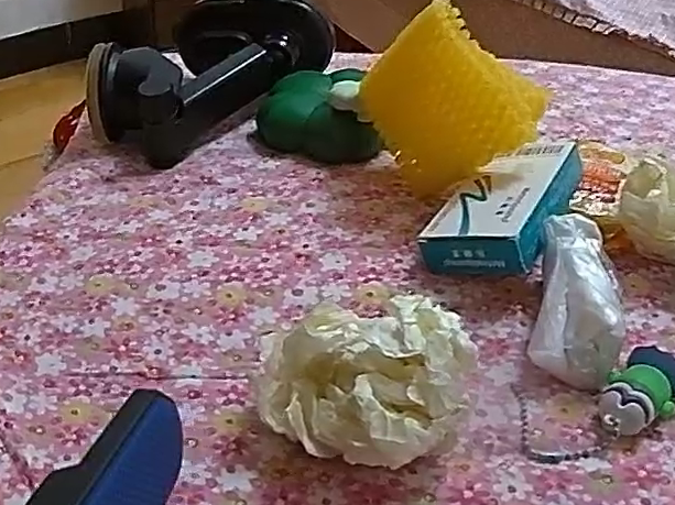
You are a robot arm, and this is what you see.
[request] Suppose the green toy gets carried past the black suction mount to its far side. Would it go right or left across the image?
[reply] Left.
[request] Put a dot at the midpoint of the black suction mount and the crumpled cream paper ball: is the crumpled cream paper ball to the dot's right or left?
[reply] Right.
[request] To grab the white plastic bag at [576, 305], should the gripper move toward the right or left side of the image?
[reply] Right.
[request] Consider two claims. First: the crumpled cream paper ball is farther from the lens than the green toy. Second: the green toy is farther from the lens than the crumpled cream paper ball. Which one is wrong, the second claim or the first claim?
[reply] The first claim.
